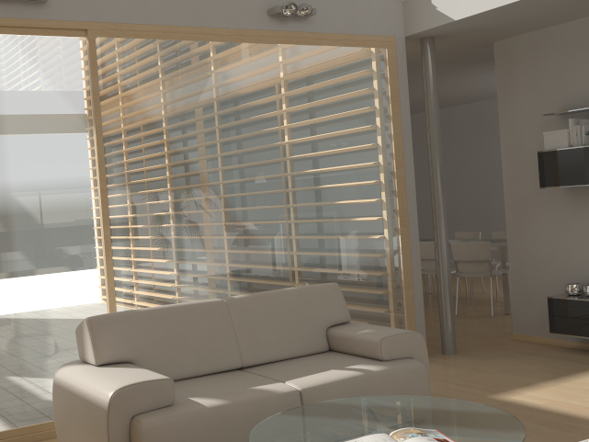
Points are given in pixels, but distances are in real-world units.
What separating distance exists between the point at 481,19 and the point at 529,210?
6.02 feet

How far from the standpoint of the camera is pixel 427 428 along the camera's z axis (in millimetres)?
3633

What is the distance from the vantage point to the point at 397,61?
6.83 meters

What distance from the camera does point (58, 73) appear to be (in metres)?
5.25

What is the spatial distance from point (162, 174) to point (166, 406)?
201cm

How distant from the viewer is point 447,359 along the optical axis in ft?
22.4

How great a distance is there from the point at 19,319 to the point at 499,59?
4800 mm

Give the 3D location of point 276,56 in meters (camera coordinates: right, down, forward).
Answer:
(-0.14, -1.24, 6.17)

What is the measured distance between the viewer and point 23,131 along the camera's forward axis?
5.11 metres

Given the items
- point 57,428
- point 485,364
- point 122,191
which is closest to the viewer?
point 57,428

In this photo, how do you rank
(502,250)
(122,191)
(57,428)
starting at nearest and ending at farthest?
1. (57,428)
2. (122,191)
3. (502,250)

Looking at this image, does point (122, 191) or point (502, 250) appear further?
point (502, 250)

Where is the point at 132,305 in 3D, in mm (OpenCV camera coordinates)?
(-1100, 575, 5482)

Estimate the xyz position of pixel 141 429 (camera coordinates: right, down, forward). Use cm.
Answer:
(-73, 100, 388)

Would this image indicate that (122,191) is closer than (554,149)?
Yes

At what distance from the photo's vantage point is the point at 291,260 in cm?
621

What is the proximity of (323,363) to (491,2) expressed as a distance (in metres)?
3.01

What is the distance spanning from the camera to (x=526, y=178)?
24.1ft

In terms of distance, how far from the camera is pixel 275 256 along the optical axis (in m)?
6.13

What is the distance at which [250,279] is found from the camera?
19.7 ft

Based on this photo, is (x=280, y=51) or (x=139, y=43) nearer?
(x=139, y=43)

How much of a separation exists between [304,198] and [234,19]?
56.6 inches

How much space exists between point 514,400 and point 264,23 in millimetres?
3200
